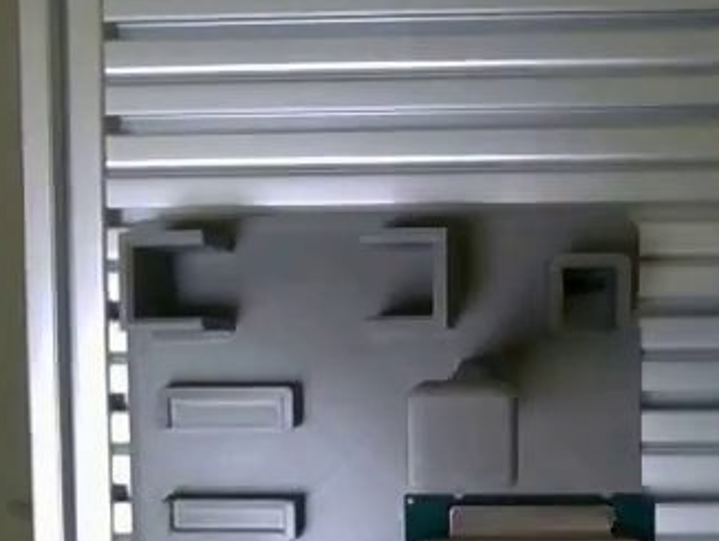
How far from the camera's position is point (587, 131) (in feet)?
1.183

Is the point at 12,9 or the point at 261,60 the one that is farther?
the point at 12,9

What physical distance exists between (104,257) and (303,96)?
109mm

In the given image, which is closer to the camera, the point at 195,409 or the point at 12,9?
the point at 195,409

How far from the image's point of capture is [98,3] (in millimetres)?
398

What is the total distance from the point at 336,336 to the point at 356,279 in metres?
0.025

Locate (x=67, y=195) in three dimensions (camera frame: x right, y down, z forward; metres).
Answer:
(-0.126, -0.031, 0.401)

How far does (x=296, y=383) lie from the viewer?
36.4 centimetres

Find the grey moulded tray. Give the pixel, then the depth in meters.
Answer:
[314,482], 0.361 meters

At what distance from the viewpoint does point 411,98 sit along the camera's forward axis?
373 millimetres

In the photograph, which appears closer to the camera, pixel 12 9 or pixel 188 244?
pixel 188 244

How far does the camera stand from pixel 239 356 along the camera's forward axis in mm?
369

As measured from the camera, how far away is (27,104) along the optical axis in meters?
0.399

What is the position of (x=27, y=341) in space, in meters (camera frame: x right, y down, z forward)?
(-0.142, 0.031, 0.391)

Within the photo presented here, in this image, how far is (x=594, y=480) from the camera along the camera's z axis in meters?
0.345

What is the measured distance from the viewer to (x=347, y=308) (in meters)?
0.363

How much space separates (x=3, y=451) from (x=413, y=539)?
129.8 centimetres

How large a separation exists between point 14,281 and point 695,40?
1166 millimetres
